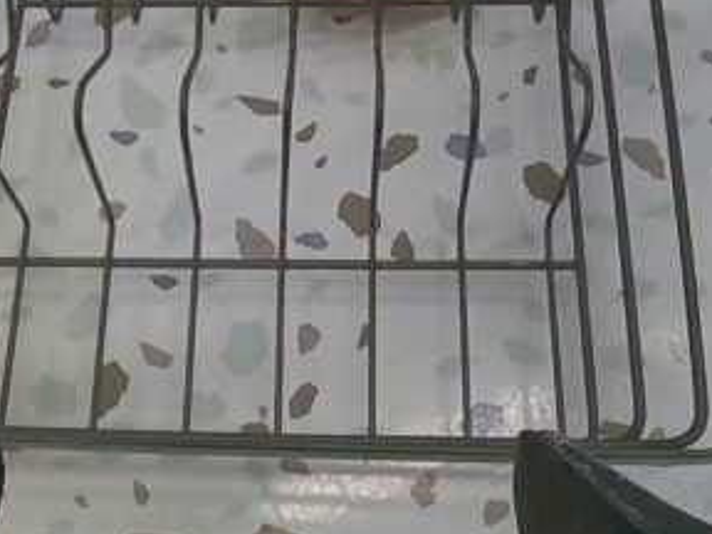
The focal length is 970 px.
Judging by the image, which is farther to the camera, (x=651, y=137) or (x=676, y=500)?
(x=651, y=137)

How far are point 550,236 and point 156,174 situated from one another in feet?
0.489

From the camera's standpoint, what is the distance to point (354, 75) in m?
0.385

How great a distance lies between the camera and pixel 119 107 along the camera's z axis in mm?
376

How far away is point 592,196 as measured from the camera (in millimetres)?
367

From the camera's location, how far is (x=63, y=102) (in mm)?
376

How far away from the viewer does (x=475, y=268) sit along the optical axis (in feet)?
1.157

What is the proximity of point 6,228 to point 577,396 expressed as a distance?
216 mm

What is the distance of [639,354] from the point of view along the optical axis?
1.121ft

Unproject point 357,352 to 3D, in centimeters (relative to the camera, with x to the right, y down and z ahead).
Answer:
(0.0, 3.0, 34.0)

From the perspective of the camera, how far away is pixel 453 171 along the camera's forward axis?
14.53 inches

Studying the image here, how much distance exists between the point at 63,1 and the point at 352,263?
0.166 meters

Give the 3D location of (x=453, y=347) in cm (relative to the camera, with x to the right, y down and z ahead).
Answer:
(3.4, 2.8, 34.2)

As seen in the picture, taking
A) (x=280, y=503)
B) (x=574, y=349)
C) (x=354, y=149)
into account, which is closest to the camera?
(x=280, y=503)

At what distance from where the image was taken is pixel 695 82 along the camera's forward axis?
1.272 ft

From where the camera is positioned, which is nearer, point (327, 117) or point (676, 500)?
point (676, 500)

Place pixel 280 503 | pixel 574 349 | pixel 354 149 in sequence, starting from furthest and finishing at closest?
pixel 354 149 > pixel 574 349 > pixel 280 503

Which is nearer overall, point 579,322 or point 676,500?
point 676,500

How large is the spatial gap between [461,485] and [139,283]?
0.135 metres

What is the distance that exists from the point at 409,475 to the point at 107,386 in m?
0.109

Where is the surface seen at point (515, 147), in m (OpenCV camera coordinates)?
(0.061, -0.046, 0.374)

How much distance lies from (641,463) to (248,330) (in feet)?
0.464

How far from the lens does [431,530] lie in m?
0.317
